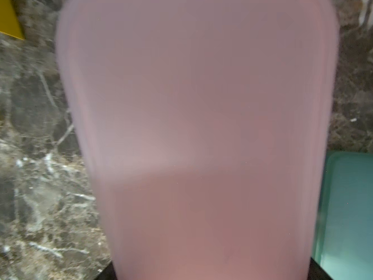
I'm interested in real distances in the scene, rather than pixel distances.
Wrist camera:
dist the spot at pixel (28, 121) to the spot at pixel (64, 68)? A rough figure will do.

Around 7 centimetres.

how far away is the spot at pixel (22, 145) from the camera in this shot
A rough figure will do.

The depth is 23 centimetres.

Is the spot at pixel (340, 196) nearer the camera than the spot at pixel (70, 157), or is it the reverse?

Should be the spot at pixel (340, 196).

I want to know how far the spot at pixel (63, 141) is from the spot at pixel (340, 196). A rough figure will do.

~24 centimetres

